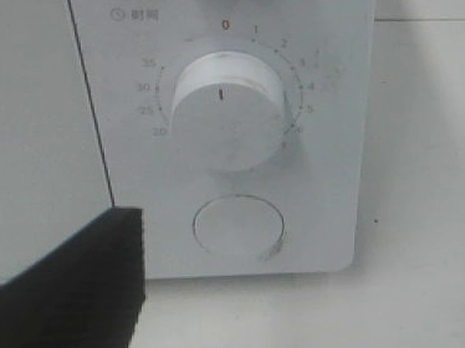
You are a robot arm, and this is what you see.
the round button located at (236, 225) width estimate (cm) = 3.5
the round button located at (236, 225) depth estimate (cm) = 24.9
